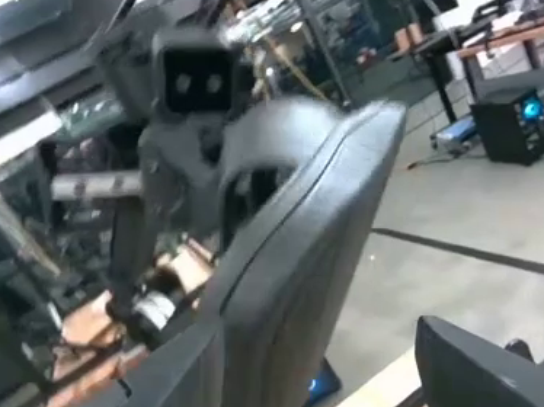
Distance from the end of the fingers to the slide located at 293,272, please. about 3.1 centimetres
